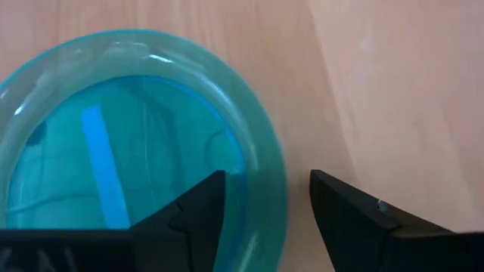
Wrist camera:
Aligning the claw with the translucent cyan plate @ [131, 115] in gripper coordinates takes 0.067 m left and 0.022 m up.
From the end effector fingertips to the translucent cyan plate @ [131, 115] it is 0.075 m.
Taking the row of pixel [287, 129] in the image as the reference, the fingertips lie below it.
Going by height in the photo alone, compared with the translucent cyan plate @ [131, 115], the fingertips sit lower.
